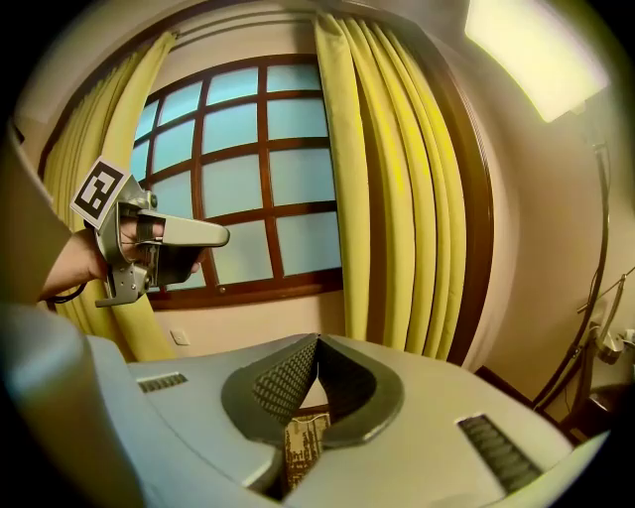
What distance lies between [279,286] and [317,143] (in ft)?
1.900

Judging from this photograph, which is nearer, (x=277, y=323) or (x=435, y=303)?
(x=435, y=303)

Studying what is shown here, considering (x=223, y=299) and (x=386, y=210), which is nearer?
(x=386, y=210)

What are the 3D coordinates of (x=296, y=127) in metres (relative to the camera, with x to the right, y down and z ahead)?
(-0.088, -0.511, 0.479)

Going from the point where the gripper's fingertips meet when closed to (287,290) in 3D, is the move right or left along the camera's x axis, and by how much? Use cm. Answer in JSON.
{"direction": "left", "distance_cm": 11.2}

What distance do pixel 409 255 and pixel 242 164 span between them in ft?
2.153

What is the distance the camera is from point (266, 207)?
51.4 cm

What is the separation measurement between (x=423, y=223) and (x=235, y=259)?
0.657 metres

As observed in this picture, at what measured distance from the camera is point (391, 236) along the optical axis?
0.396 meters

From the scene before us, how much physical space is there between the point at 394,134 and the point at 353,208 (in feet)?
0.918

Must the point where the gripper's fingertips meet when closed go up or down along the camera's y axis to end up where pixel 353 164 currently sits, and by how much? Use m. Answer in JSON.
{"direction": "up", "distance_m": 0.314}

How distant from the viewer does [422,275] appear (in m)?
0.428

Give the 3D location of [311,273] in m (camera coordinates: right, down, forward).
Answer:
(-0.028, 0.064, 0.574)

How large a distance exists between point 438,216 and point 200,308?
3.087ft

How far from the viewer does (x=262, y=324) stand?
22.44 inches

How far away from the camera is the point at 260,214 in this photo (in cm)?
51.4

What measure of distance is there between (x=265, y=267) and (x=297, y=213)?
0.234 metres

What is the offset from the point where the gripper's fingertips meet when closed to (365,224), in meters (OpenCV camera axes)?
(0.142, -0.145, 0.307)

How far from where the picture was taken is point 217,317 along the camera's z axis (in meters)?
0.534

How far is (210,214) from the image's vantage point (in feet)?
1.586

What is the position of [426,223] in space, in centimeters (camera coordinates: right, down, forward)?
(33.0, -10.2, 39.6)

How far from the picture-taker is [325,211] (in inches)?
21.71

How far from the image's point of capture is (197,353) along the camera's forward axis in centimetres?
54.1

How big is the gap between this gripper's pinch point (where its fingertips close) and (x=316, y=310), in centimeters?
51.7
